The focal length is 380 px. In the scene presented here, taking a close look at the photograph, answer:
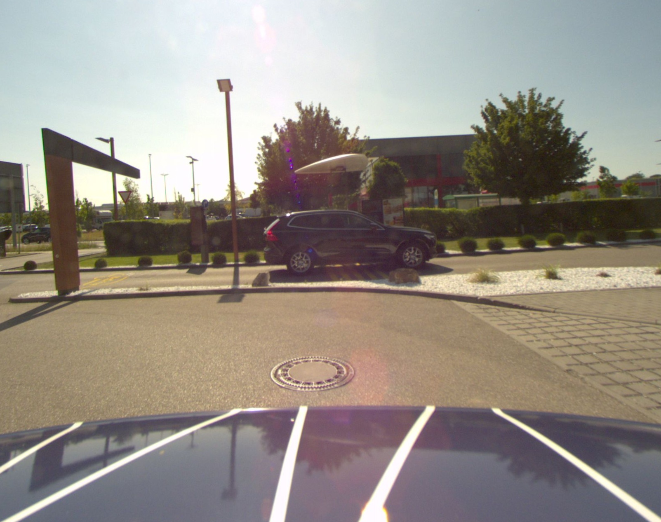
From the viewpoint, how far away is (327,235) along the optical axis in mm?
9460

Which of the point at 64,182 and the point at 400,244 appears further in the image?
the point at 400,244

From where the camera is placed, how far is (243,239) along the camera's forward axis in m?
16.8

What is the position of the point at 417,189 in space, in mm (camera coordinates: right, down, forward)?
(15409, -12999, 67307)

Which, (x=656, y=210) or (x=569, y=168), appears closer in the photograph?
(x=569, y=168)

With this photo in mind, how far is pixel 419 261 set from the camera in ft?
32.0

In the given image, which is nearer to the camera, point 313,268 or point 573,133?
point 313,268

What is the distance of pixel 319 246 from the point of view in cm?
916

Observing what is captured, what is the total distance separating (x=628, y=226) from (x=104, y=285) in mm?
21589

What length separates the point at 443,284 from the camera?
8.14m

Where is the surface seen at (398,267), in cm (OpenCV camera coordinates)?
(170, 13, 985)

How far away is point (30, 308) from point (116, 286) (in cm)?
270

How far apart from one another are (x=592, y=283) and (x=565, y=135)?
35.4 feet

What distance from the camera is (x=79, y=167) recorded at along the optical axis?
24.6 feet

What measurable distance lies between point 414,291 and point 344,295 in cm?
134

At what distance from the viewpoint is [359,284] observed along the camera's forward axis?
9059 mm

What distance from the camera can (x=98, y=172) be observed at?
27.8ft

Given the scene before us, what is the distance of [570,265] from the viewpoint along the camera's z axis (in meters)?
10.2

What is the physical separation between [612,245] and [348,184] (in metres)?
9.92

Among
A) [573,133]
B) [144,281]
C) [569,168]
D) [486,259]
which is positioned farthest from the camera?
[569,168]

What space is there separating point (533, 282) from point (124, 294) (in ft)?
28.5

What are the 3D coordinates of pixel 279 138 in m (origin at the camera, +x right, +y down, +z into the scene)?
(-2.42, -5.74, 16.96)

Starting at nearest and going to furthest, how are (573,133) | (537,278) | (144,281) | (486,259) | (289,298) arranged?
1. (289,298)
2. (537,278)
3. (144,281)
4. (486,259)
5. (573,133)
